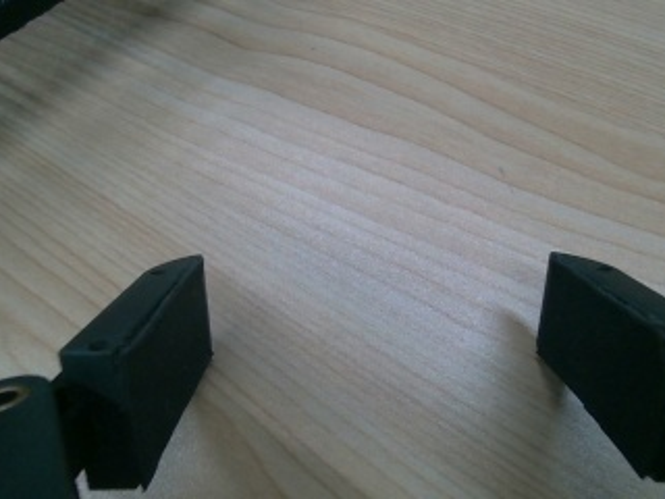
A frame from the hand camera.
Input: Is the surface at (366,177) nearer than 360 mm to the camera or not? True or false?
Output: True
Input: What's the distance to the surface at (616,184) from the camera position (mm)? Reply in plain English.
Output: Seen from the camera, the surface at (616,184) lies at a depth of 146 mm.
Input: Depth of the surface at (560,460) from the viewer (mm)? Reply in plain English.
Output: Relative to the camera, the surface at (560,460) sits at a depth of 109 mm.
Input: From the camera's viewpoint, is the surface at (314,32) closer in than the surface at (366,138)? True or false?
Output: False
Input: How far off is the surface at (427,225) from whoever took this picture (mm)? Reply in plain English.
Output: Along the camera's viewing axis, the surface at (427,225) is 141 mm out.
Input: How far are the surface at (275,302) and the surface at (314,32) from each other (mm)? Reply in plain English.
Output: The estimated distance from the surface at (314,32) to the surface at (275,302) is 118 mm.
Input: depth of the surface at (275,302)
[mm] Reply in plain English.
Output: The camera is separated from the surface at (275,302) by 130 mm.
